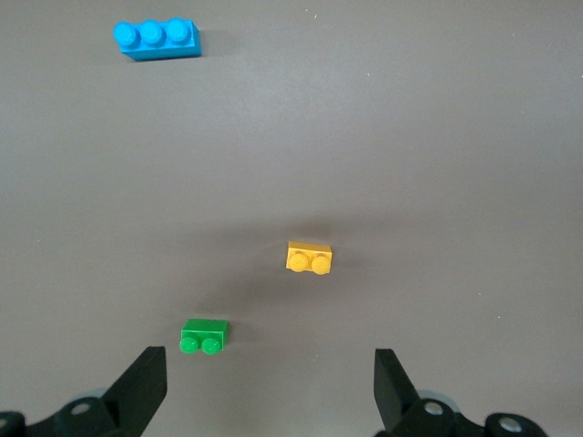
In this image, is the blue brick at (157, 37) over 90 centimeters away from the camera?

No.

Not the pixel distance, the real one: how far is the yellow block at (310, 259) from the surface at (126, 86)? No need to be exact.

35 centimeters.

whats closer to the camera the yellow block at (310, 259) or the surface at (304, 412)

The yellow block at (310, 259).

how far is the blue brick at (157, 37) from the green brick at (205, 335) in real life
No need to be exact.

40 centimeters.

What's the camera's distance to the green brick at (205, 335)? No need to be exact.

52 centimeters.

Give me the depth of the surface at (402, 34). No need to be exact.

48 centimeters.

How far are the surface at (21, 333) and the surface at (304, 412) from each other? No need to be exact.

47 centimeters.

